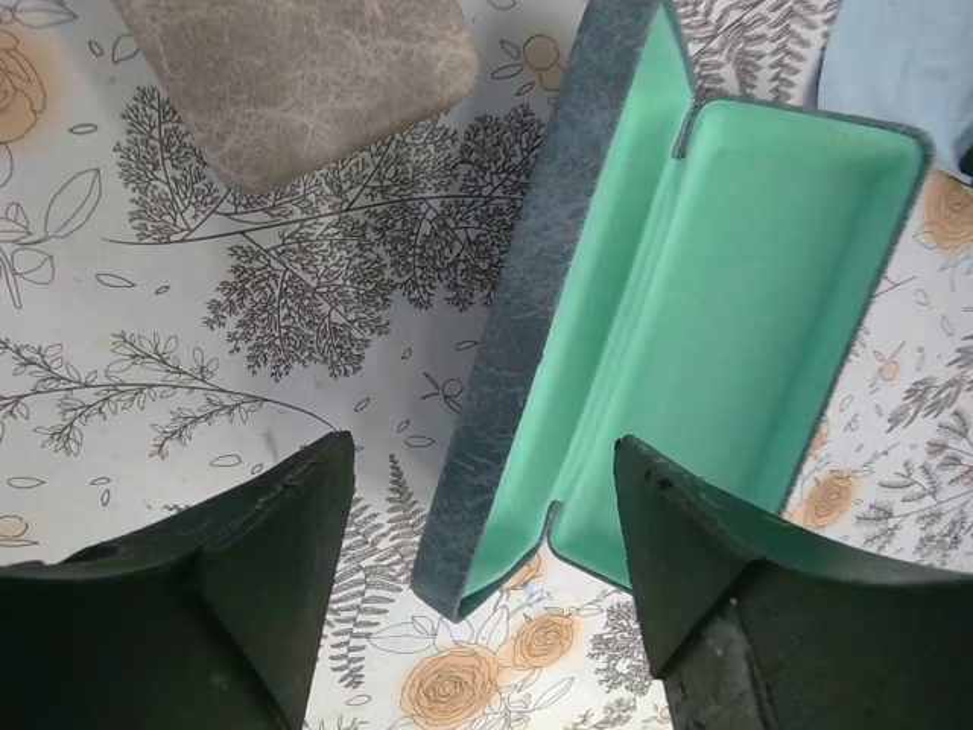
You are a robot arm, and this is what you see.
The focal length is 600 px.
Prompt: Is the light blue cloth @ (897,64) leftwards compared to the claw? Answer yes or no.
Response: No

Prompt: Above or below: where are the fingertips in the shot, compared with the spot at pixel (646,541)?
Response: Above

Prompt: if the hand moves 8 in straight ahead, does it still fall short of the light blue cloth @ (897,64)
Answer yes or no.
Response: No

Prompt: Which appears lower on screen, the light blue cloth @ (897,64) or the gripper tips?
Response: The gripper tips

